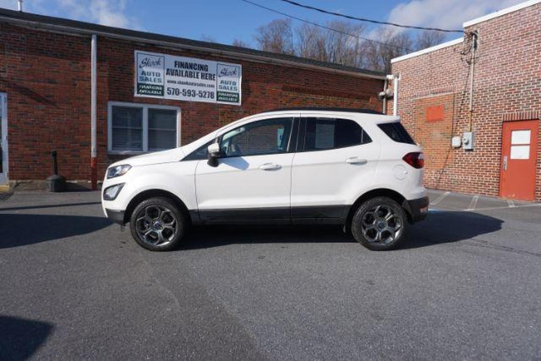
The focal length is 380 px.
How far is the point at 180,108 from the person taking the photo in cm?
1138

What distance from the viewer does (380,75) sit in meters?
14.5

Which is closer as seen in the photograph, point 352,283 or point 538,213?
point 352,283

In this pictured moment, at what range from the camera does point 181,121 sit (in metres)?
11.4

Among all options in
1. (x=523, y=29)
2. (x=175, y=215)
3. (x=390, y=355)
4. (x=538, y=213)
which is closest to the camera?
(x=390, y=355)

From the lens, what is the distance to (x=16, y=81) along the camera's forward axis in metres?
9.53

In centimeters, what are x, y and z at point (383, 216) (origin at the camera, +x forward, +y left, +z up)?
(507, -153, -48)

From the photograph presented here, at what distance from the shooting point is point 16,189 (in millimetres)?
9602

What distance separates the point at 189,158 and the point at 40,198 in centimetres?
584

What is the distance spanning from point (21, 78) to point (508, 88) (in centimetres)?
1309

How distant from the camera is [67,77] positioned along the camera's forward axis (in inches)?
396

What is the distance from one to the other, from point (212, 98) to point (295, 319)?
9.64 m

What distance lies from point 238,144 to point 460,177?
31.1 ft

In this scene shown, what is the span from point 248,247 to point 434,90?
10.4m

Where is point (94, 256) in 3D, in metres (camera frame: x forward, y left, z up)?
(4.63, 2.16, -0.94)

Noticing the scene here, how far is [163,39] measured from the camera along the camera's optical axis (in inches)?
431

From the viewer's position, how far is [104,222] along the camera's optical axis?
21.7 ft

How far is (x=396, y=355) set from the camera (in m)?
2.56

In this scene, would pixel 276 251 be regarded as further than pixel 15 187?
No

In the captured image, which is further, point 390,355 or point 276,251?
point 276,251

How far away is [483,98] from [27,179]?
13019mm

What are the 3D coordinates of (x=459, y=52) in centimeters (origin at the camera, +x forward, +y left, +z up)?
(1181, -594, 402)

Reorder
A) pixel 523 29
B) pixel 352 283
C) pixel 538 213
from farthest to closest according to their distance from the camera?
pixel 523 29 → pixel 538 213 → pixel 352 283
